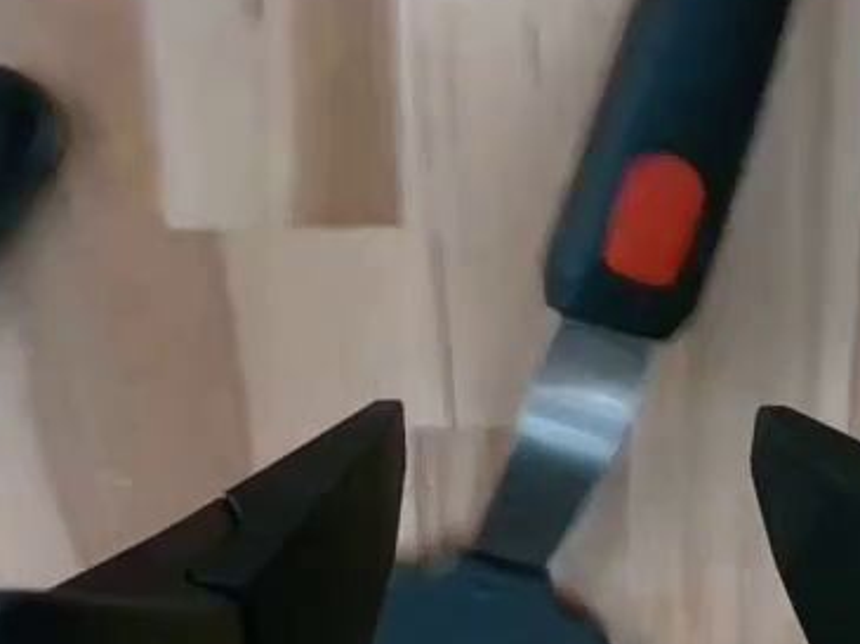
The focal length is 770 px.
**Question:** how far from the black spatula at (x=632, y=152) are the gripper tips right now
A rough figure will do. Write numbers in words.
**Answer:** sixty-one millimetres

